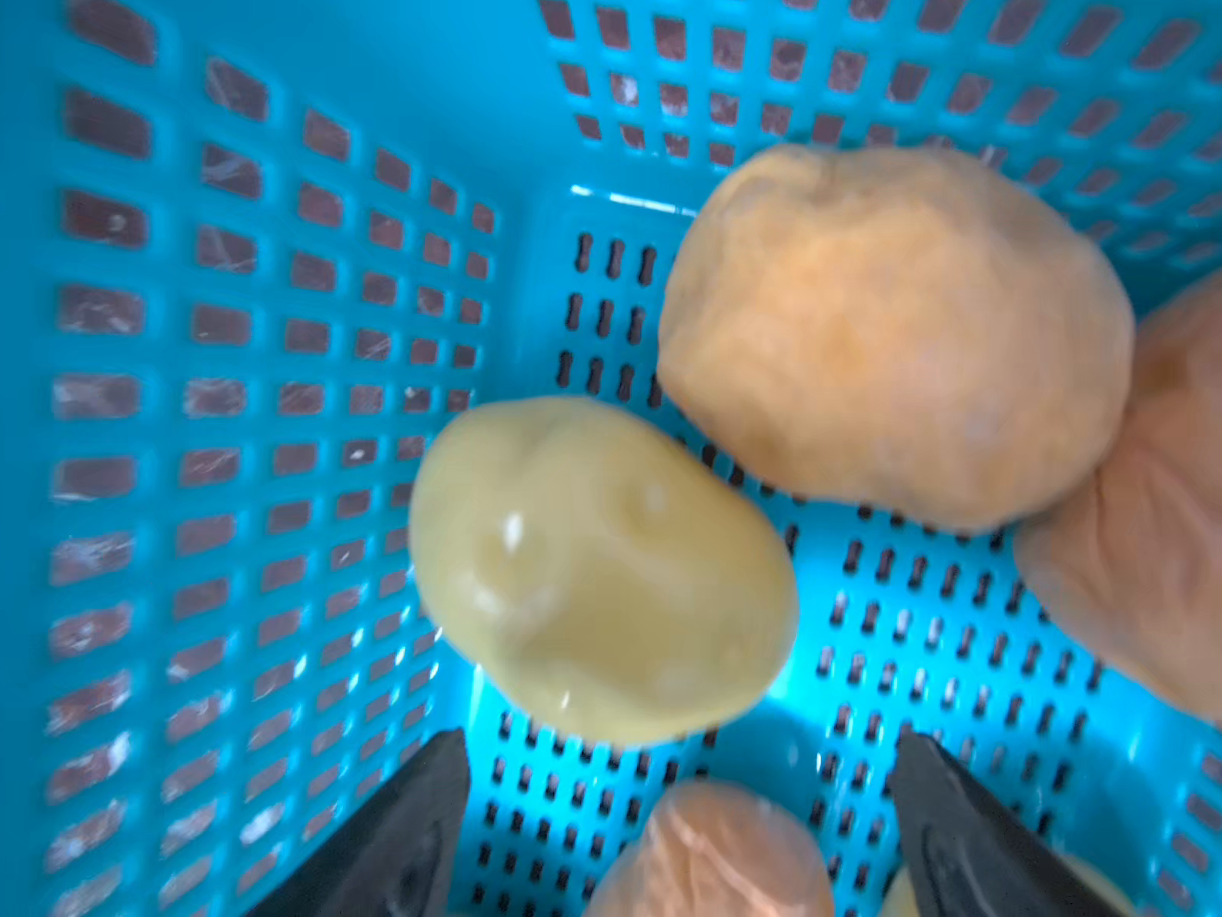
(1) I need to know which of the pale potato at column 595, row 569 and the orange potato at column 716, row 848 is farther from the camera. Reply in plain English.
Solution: My answer is the orange potato.
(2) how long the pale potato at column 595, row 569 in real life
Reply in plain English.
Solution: Estimated 8.9cm.
